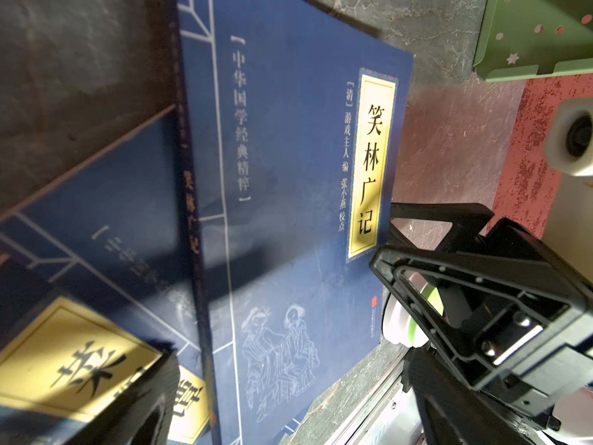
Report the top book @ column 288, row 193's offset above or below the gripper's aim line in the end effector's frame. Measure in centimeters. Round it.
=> 5 cm up
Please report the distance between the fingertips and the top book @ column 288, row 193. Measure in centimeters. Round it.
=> 6 cm
